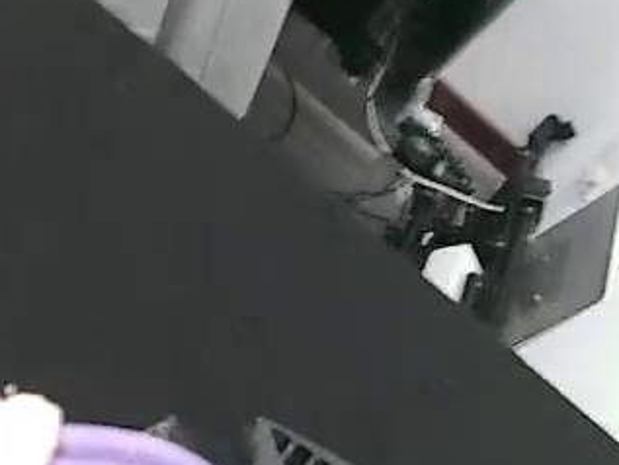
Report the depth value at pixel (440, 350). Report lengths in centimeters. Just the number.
49.3
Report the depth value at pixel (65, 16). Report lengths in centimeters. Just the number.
47.0
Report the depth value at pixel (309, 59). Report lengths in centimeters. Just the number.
181.1
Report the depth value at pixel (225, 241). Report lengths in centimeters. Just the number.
45.0
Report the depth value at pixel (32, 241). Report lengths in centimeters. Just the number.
38.9
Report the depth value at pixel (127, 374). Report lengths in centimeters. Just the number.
38.0
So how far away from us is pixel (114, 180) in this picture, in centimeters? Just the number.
43.1
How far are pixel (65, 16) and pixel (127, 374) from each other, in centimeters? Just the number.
20.2
